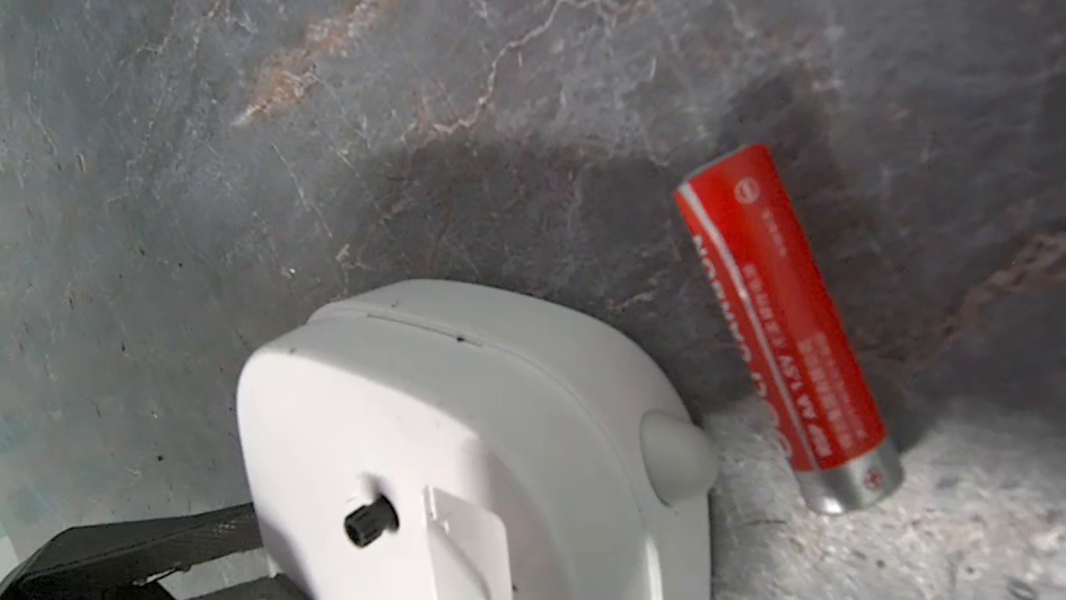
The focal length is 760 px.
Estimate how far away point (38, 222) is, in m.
0.31
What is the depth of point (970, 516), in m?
0.10
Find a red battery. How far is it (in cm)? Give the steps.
Location: (753, 246)
Endpoints: (716, 161), (863, 506)
Span in pixels = sqrt((863 - 716)^2 + (506 - 161)^2) = 375 px
Real span: about 4.7 cm
Distance from the camera = focal length * real span / span in pixels = 760 * 4.7 / 375 = 9.5 cm
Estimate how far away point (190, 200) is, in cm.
22.0
